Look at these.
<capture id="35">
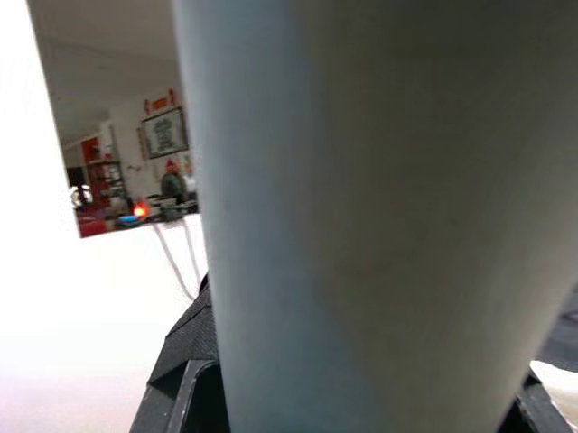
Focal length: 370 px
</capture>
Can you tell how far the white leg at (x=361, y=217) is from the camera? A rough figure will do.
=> Around 47 mm.
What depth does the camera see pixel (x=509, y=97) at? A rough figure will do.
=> Looks like 45 mm.
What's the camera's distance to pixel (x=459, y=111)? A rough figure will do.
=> Maybe 45 mm.
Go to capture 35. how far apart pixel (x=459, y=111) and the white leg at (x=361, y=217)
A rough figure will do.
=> About 18 mm, straight-line.
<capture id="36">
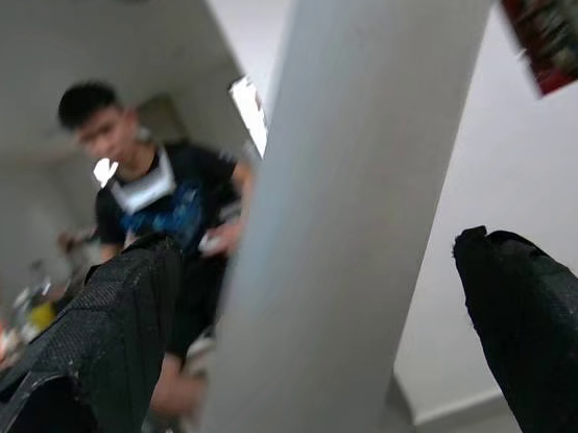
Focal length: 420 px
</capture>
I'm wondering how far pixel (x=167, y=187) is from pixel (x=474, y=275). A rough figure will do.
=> My estimate is 1184 mm.
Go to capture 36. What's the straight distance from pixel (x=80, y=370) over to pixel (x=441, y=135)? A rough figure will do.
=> 70 mm
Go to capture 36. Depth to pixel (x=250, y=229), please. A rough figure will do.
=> 86 mm, roughly.
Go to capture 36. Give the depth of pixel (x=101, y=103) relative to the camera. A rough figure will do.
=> Roughly 1004 mm from the viewpoint.
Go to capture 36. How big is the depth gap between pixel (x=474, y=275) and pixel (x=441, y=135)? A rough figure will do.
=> Estimated 20 mm.
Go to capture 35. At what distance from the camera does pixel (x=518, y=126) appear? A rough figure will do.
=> About 46 mm.
